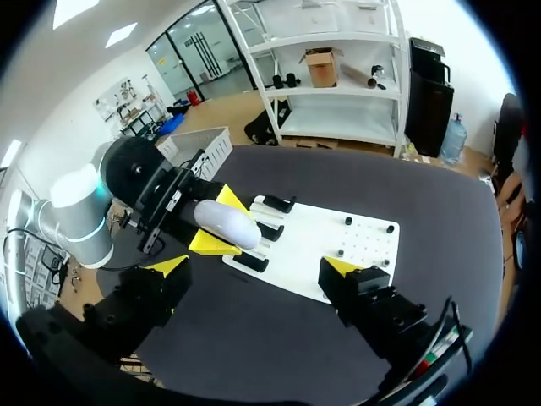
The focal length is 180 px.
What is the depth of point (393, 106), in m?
1.18
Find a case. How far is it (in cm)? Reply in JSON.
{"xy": [226, 223], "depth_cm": 12.6}
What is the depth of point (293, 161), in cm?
43.0
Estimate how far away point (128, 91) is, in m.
2.78
